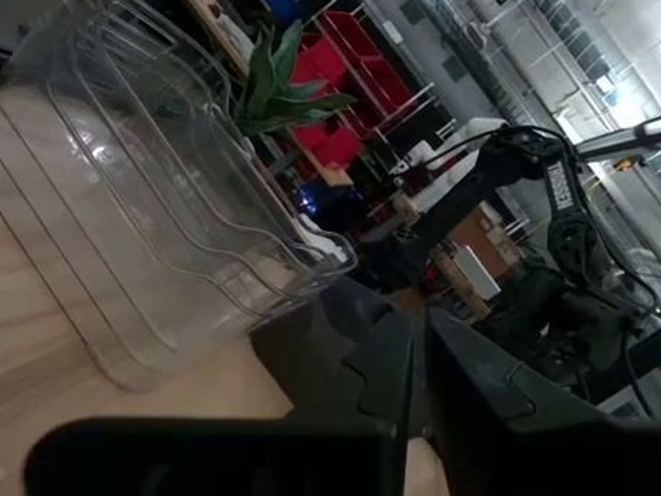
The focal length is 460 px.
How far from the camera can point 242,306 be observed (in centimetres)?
33.6

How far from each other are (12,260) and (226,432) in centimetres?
36.6

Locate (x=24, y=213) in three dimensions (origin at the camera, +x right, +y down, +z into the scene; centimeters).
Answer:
(-22.3, -2.5, 36.3)

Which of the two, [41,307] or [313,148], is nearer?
[41,307]

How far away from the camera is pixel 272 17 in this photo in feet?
11.785

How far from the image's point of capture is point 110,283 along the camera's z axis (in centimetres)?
34.9

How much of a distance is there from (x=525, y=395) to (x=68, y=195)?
0.368 metres

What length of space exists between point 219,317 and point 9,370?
0.121 metres

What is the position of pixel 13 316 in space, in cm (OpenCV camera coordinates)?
(-19.7, 4.3, 30.8)

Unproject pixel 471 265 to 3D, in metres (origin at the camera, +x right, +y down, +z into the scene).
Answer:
(0.785, 0.095, 2.489)

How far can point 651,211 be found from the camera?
3628 mm

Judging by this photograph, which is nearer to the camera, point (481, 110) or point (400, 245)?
point (400, 245)

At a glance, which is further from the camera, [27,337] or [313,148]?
[313,148]

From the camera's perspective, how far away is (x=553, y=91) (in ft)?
12.426

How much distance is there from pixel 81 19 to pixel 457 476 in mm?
393

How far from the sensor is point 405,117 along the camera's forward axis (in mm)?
3573

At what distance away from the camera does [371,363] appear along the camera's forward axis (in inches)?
2.92

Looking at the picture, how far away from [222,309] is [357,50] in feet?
11.804

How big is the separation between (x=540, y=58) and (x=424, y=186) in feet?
6.721

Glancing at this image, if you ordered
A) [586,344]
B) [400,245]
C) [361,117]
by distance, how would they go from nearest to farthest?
1. [586,344]
2. [400,245]
3. [361,117]

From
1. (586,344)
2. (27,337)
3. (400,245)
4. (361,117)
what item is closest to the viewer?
(27,337)

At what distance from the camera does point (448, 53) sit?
14.138 ft

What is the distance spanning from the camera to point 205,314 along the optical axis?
34.0 cm
